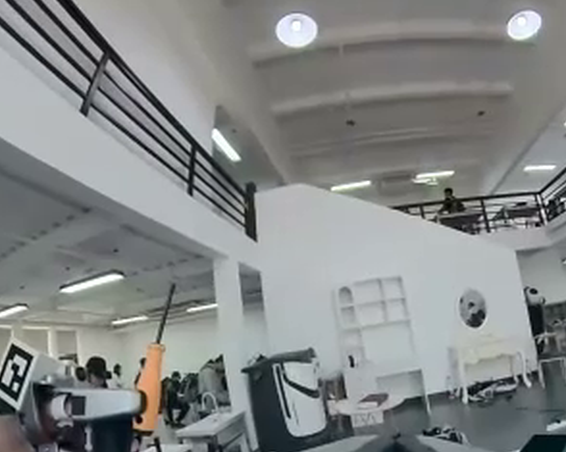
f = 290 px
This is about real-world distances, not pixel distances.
How long would a straight line from the spot at pixel (x=449, y=166) to the spot at pixel (x=372, y=216) be? A rough figure will do.
Answer: 5.3 m
How long would a straight line from the spot at pixel (x=536, y=149) to the spot at pixel (x=493, y=447) be? A rough figure will do.
Answer: 7.8 m
How long would a straight line from the spot at pixel (x=355, y=289) to the spot at pixel (x=364, y=56) be? A rough figure will do.
Answer: 4.4 m
What's the camera's distance to the spot at pixel (x=493, y=447)? A rough figure will do.
Answer: 1.4 m
How much more distant than the spot at pixel (x=536, y=149) is the spot at pixel (x=449, y=166)? A rough figure will do.
Answer: 1.8 m
